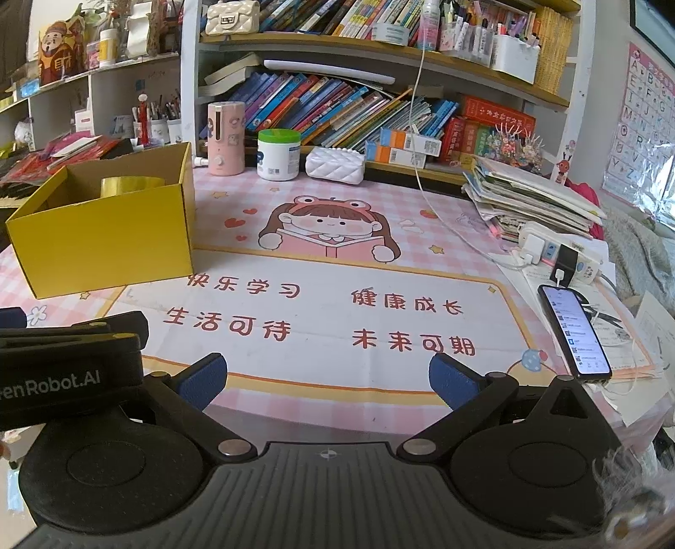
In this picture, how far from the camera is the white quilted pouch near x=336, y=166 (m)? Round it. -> About 0.63 m from the camera.
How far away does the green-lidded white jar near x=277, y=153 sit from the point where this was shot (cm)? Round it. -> It's roughly 61 cm from the lens.
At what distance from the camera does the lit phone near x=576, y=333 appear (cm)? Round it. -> Somewhere near 31 cm.
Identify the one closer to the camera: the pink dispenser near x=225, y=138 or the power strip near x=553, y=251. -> It's the power strip.
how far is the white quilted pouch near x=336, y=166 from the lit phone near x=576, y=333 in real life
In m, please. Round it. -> It's about 0.54 m.
